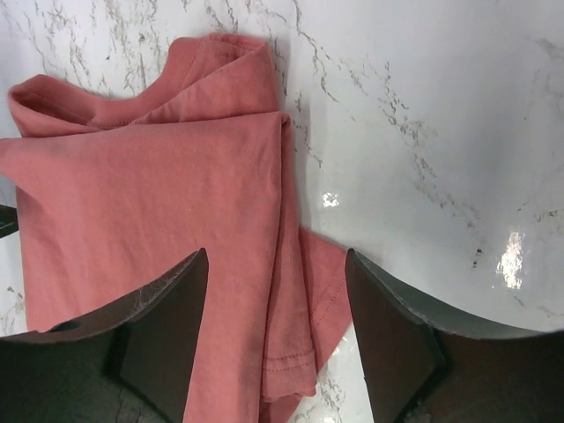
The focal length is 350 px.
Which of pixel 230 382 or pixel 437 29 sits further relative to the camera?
pixel 230 382

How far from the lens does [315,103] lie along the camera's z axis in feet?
0.582

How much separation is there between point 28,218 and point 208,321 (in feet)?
0.565

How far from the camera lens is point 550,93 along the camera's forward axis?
0.131 meters

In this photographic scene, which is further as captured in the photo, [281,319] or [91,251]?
[91,251]

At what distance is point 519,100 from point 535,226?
0.051 meters

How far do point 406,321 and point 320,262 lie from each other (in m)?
0.107

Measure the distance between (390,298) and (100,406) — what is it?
7.1 centimetres

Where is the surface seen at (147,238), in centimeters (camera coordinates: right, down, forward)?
(-8.2, 1.6, 21.3)

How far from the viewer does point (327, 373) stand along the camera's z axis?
19.7 centimetres

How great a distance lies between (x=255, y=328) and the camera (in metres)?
0.195

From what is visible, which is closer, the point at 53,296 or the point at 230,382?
the point at 230,382

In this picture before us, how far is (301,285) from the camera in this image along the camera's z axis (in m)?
0.186

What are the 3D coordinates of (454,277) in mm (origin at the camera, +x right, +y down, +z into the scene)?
(80, 30, 157)

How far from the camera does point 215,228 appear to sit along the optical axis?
191mm

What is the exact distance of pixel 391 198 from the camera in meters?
0.166

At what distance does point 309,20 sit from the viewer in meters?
0.172
